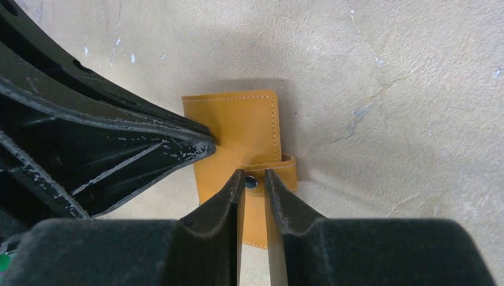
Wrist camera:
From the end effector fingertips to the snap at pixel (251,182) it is 1.2 cm.
